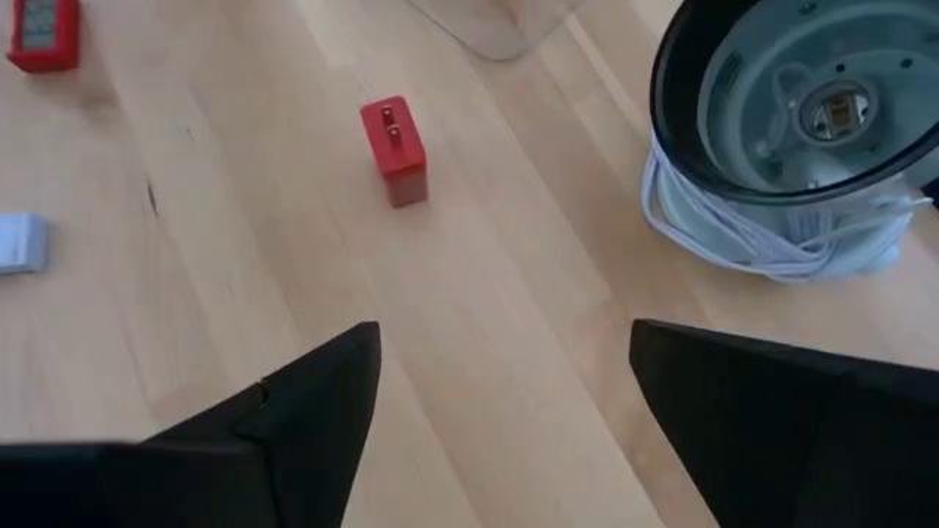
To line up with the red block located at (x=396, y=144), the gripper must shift left.
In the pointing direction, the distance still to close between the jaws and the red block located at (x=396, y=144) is 183 mm.
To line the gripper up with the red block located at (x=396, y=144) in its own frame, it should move 52 mm to the left and 24 mm up.
